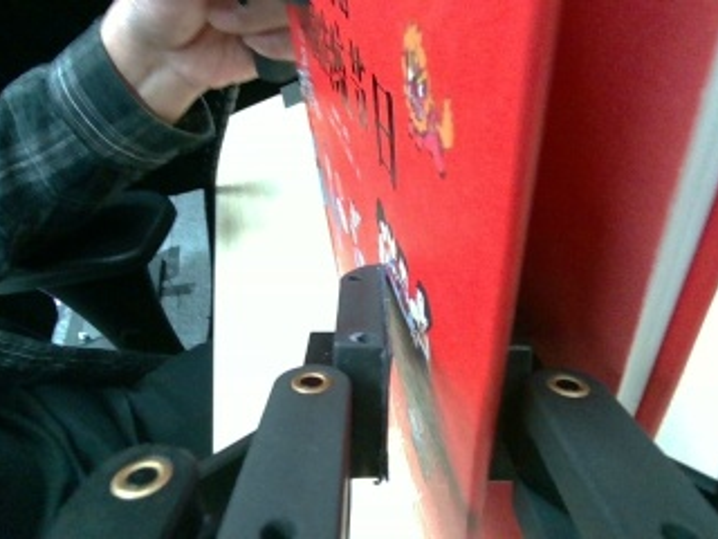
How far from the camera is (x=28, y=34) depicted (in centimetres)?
91.0

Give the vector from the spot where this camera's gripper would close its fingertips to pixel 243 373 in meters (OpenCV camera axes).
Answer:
(-0.076, 0.053, 0.169)

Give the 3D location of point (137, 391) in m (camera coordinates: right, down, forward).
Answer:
(-0.175, 0.097, 0.387)

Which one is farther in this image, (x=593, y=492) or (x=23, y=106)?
(x=23, y=106)

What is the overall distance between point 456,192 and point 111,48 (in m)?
0.29

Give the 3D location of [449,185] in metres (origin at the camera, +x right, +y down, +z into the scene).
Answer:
(0.012, -0.011, 0.062)

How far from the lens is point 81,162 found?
1.059 ft

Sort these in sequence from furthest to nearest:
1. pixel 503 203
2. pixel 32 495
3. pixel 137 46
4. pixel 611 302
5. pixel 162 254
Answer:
pixel 162 254 > pixel 32 495 > pixel 137 46 > pixel 611 302 > pixel 503 203

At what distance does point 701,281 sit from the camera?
0.208 feet

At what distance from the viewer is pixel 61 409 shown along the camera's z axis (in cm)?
34.4

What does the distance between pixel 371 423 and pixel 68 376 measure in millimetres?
370

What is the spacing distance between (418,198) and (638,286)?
0.03 meters

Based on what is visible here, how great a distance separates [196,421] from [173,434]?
0.060 ft

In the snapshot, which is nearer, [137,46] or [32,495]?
[137,46]

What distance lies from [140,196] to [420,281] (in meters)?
0.41

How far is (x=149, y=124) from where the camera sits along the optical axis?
30.1 cm

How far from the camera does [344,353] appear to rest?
3.04 inches

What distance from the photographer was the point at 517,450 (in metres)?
0.07

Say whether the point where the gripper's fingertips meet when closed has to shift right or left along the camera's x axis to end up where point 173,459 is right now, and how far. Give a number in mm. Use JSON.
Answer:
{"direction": "left", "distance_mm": 32}

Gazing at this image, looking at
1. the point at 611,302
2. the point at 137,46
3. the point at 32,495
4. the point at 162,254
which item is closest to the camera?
the point at 611,302

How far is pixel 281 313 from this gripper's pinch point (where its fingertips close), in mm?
201

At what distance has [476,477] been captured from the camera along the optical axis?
0.245ft

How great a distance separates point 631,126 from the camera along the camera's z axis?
6.2 cm

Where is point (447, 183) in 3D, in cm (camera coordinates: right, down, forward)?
(1.1, -1.1, 6.3)

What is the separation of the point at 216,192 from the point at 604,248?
1.284 feet

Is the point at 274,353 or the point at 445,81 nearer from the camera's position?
the point at 445,81

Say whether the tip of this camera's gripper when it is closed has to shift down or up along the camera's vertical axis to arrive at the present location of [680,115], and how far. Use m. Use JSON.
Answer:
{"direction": "up", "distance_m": 0.024}
